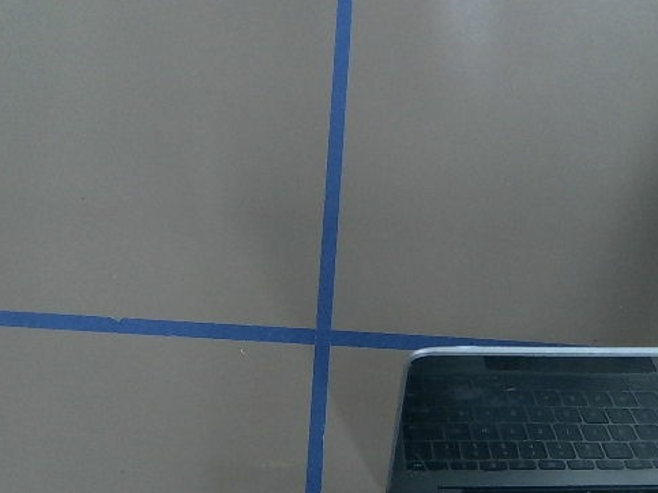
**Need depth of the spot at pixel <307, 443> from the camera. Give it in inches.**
15.8 inches

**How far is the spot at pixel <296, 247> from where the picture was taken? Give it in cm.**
41.8 centimetres

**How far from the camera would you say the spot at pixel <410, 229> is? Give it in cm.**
41.7 centimetres

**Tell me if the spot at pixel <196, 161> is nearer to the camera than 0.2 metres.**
No

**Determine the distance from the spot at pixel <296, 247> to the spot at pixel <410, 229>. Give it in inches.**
3.0 inches

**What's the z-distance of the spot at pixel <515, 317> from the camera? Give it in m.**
0.406 metres

